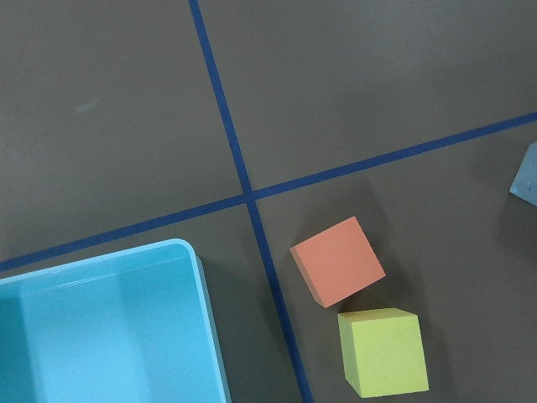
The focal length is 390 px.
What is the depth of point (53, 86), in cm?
42.2
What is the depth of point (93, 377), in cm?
38.0
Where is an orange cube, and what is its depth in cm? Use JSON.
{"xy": [338, 264], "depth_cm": 35.0}
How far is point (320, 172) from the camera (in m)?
0.42
